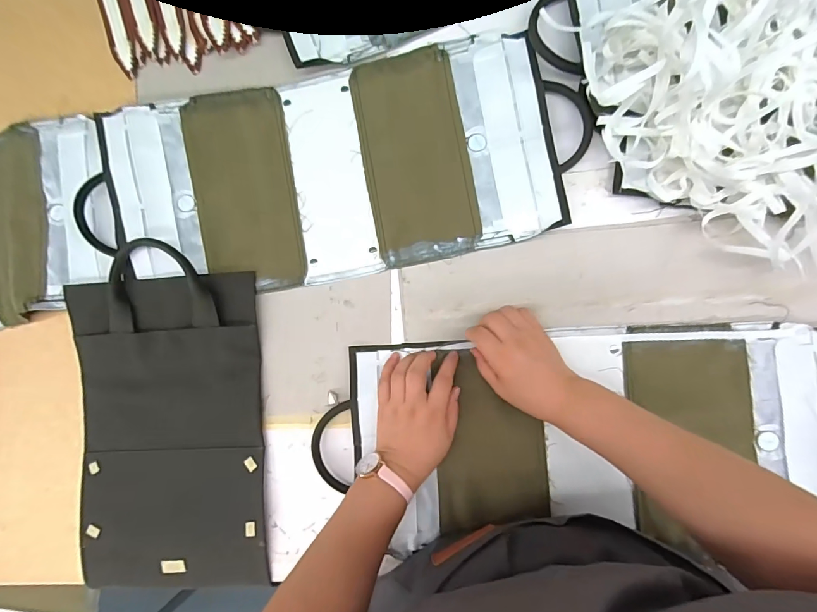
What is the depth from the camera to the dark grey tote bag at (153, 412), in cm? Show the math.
Opposite edges: (158, 239), (173, 587)
Physical span parallel to the image plane ≈ 41.5 cm
Apparent span = √((173 − 158)² + (587 − 239)²) = 348 px
Focal length ≈ 400 px
Depth = focal length × physical span / apparent span = 400 × 41.5 / 348 = 47.7 cm
